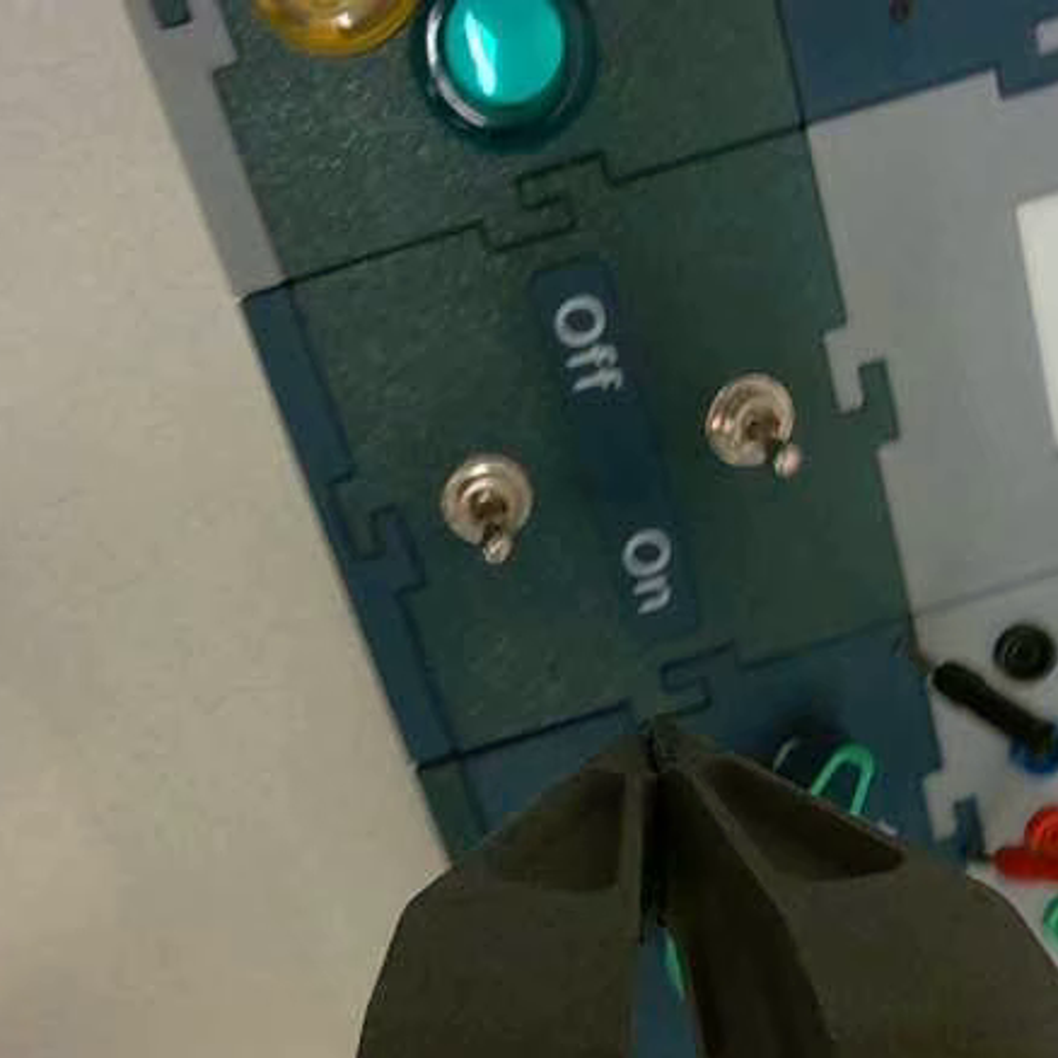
Find the true width of the top switch. Give it in cm.
roughly 1.7 cm
How much distance separates the camera from the top switch, in cm?
roughly 20.0 cm
